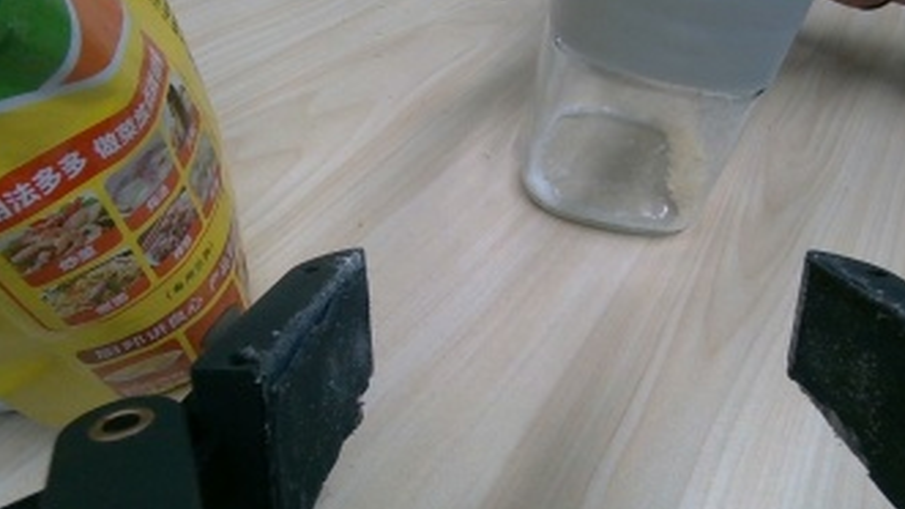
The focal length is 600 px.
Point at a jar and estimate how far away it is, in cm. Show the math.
Location: (649, 97)
Edge pixels: (541, 42), (766, 87)
Span in pixels = √((766 - 541)² + (87 - 42)²) = 229 px
Real span ≈ 6.9 cm
Distance = focal length · real span / span in pixels = 600 · 6.9 / 229 = 18.1 cm
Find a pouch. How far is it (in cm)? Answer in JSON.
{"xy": [80, 151], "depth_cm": 8.9}
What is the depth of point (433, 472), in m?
0.16
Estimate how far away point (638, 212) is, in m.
0.22
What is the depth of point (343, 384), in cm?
8.7
